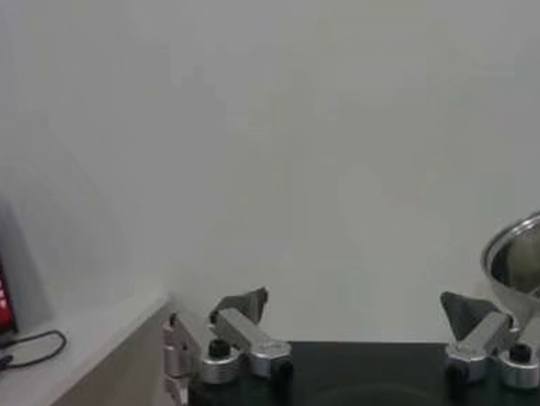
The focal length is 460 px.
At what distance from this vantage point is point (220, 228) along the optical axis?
72.8cm

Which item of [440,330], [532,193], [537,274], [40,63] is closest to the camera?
[537,274]

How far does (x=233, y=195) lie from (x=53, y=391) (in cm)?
33.4

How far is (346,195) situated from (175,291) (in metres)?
0.313

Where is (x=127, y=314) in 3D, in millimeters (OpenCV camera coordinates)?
(-203, 161, 702)

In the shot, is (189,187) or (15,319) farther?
(15,319)

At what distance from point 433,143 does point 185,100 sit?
37.5 cm

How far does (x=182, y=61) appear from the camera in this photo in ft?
2.299

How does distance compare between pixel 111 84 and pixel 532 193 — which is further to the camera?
pixel 111 84

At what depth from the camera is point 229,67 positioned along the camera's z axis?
0.687m

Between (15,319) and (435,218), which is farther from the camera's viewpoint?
(15,319)

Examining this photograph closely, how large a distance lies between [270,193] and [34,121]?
387 millimetres

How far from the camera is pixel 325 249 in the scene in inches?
27.51

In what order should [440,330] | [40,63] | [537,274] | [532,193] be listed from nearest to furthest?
[537,274] < [532,193] < [440,330] < [40,63]

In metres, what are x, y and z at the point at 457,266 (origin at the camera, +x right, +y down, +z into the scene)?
(0.283, 0.096, 0.661)

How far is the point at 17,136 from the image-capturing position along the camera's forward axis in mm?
777

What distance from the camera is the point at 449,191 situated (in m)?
0.647

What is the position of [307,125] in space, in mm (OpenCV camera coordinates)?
(57, -114, 675)

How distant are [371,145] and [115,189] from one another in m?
0.402

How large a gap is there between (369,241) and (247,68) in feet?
1.029

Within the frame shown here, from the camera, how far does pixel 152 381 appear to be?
0.793 m

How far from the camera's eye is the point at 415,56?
2.052 feet

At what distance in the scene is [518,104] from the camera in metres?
0.606
